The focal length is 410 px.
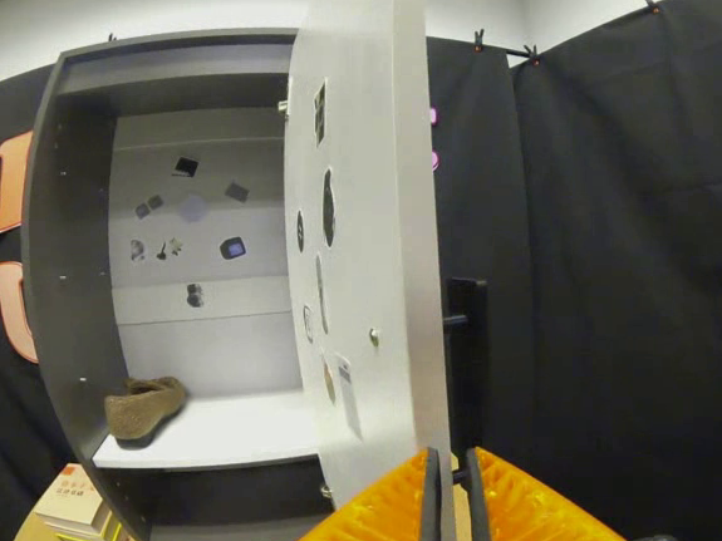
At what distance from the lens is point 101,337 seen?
0.581 meters

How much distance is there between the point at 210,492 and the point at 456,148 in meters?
1.072

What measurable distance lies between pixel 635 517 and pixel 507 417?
516 millimetres

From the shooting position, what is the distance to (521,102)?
106.9 cm

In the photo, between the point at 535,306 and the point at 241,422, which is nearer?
the point at 241,422

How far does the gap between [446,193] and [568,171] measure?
33.2 cm

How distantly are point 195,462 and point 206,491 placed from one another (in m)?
0.265

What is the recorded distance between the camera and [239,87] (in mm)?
566

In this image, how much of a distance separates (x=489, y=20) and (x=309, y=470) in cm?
161.5

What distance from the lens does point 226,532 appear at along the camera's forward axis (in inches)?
19.30

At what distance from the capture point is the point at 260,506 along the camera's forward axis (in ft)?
1.877

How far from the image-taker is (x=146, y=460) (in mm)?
428

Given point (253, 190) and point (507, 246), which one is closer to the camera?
point (253, 190)

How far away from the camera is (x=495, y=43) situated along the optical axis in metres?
1.147

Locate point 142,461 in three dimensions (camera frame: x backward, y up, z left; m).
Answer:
(-0.424, -0.271, 0.299)

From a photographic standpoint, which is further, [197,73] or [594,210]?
[594,210]

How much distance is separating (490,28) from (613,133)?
2.405 ft

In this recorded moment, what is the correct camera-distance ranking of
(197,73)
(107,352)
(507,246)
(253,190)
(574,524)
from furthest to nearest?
(507,246) > (253,190) > (107,352) > (197,73) > (574,524)

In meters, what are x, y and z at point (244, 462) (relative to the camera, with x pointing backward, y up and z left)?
(-0.454, -0.271, 0.159)

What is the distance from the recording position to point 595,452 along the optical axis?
86.6cm

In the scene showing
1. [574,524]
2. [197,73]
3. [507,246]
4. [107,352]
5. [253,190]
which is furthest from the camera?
[507,246]

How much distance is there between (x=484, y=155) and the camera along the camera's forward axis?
1.049 meters

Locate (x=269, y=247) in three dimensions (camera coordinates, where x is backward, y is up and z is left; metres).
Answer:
(-0.757, 0.048, 0.173)
